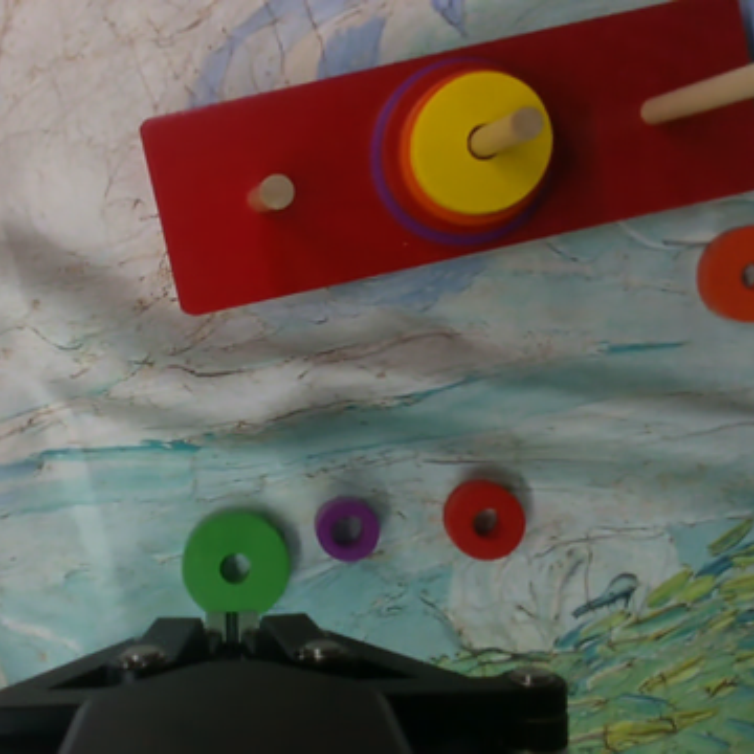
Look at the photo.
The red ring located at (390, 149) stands 0.03m high.
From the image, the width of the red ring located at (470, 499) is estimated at 0.03m.
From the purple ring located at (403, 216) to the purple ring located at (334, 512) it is 0.09m.
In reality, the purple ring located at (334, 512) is 0.02m wide.
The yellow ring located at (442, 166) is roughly 0.04m across.
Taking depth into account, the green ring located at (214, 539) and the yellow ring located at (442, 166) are 0.13m apart.
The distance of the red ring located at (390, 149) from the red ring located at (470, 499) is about 0.11m.
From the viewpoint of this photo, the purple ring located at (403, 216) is 0.28m away.
